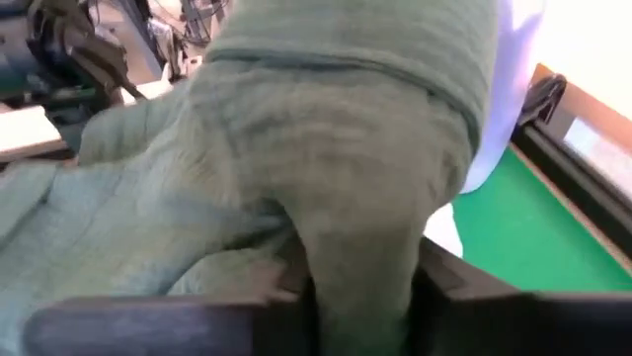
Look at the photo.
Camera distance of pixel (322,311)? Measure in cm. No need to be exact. Maybe 7 cm.
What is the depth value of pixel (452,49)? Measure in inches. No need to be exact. The depth is 3 in.
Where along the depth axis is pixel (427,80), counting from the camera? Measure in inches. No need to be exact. It's roughly 3 in from the lens.
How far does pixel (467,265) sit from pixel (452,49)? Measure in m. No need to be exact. My estimate is 0.05 m.
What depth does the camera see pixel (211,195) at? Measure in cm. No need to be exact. 11 cm.
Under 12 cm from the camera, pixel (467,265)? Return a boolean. True
